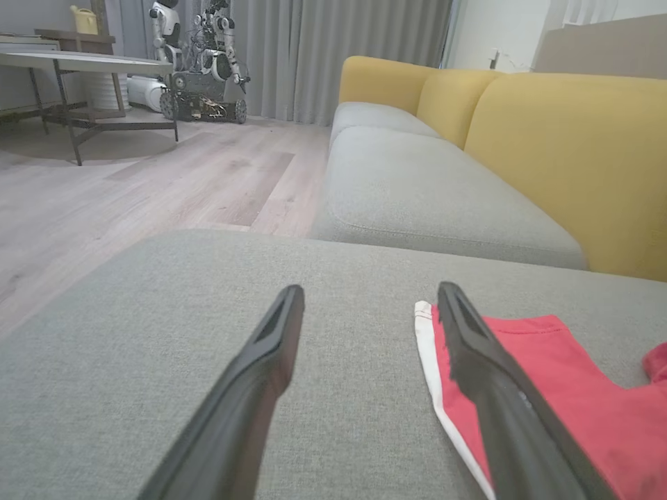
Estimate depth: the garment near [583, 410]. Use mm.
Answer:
I'd say 204 mm.
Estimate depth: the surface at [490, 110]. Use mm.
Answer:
I'd say 1313 mm.
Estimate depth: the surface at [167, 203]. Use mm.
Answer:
I'd say 1442 mm.
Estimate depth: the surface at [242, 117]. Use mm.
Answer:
I'd say 3204 mm.
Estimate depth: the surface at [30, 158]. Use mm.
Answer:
I'd say 1731 mm.
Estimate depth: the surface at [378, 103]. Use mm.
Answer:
I'd say 2730 mm.
